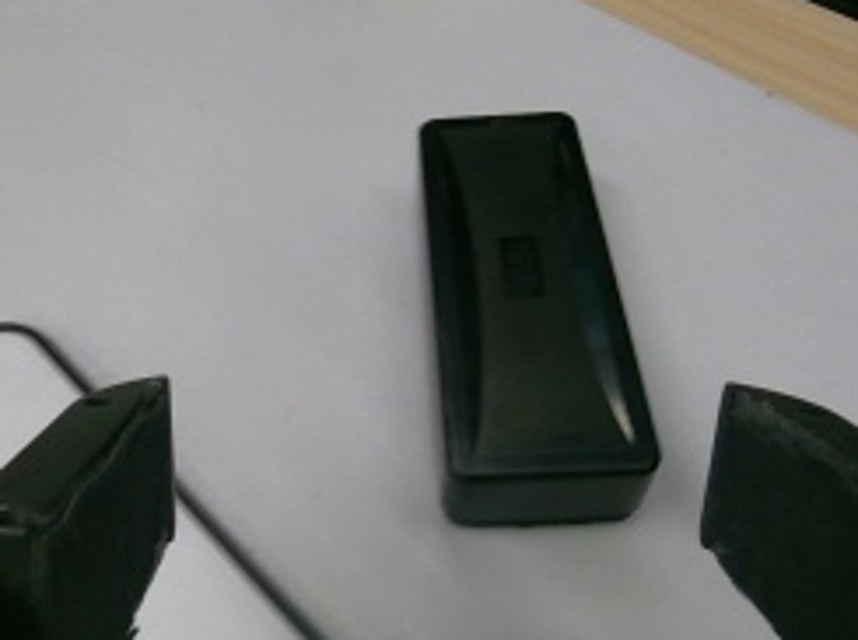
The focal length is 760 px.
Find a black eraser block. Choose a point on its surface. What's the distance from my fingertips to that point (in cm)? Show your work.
Where the fingertips would meet: pixel (423, 411), depth ≈ 11.2 cm
Black eraser block: pixel (551, 445), depth ≈ 17.3 cm
Ahead = object depth - fingertip depth = 17.3 - 11.2 = 6.1 cm
Right of the fingertips ≈ 3.4 cm
Down from the fingertips ≈ 1.1 cm
Distance = √(ahead² + right² + down²) = √(6.1² + 3.4² + 1.1²) = 7.1 cm
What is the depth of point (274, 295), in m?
0.236
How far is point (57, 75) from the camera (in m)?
0.306
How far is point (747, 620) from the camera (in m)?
0.175
